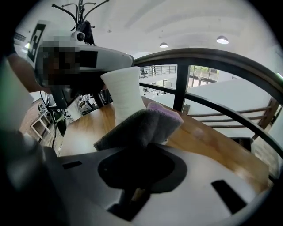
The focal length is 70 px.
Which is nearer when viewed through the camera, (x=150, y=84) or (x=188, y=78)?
(x=188, y=78)

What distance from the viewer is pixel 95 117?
1.170ft

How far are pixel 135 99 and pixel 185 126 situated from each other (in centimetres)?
24.4

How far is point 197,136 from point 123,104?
0.879 ft

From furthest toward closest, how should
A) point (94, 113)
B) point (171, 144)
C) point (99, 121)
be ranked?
point (94, 113)
point (99, 121)
point (171, 144)

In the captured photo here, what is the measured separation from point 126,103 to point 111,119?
28.0 cm

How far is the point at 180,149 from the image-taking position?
0.581 ft

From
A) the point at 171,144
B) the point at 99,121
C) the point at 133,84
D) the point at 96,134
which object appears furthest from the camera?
the point at 99,121

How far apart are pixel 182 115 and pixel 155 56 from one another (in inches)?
14.66

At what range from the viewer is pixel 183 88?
0.322m

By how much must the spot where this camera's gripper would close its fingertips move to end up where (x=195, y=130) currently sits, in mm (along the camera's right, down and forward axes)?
(212, 21, 111)

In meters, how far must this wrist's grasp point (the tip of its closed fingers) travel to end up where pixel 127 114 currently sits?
0.052

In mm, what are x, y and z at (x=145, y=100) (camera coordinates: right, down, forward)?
(16, -78, 470)

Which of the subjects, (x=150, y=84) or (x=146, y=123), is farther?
(x=150, y=84)

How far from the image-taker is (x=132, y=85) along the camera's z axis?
9.1 centimetres

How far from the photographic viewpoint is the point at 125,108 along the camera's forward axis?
0.338 feet

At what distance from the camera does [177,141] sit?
0.201 m

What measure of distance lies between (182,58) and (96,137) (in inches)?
20.75

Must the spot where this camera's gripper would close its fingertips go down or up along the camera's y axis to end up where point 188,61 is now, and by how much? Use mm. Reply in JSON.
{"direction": "up", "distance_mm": 280}

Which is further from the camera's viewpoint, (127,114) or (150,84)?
(150,84)

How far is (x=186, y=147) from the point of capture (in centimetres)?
17.5

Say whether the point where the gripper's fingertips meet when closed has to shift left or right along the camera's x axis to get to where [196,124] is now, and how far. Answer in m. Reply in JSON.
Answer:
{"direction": "right", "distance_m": 0.235}

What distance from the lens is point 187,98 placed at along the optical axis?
34.0cm

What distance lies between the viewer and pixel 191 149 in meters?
0.168

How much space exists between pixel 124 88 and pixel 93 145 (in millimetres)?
272

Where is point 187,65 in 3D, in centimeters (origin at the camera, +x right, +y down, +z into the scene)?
(21.0, -22.3, 24.2)

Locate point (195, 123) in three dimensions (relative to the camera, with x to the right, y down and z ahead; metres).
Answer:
(0.223, 0.052, 0.243)
